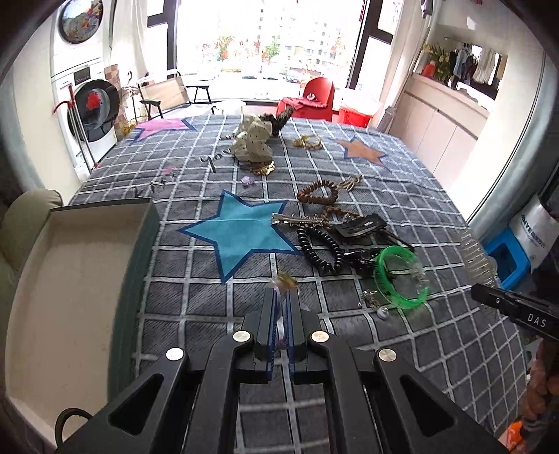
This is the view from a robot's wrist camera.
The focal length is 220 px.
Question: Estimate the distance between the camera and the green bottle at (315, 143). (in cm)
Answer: I'd need a view that shows the green bottle, and this one doesn't.

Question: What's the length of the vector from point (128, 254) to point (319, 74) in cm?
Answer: ~223.2 centimeters

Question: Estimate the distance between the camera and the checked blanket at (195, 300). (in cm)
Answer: Close to 18.2 centimeters.

